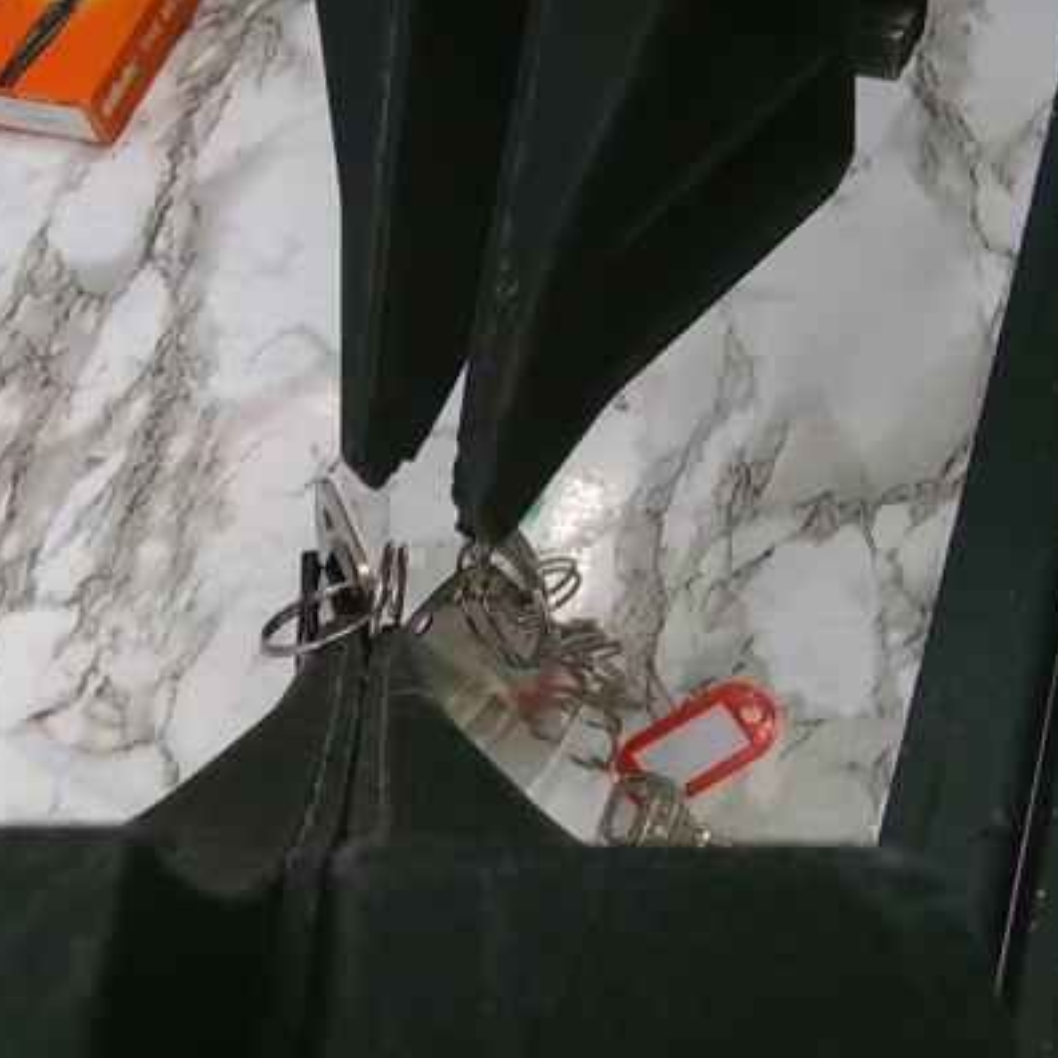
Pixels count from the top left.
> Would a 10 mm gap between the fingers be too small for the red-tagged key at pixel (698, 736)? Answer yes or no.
yes
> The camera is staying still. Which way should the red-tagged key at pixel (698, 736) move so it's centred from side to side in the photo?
left
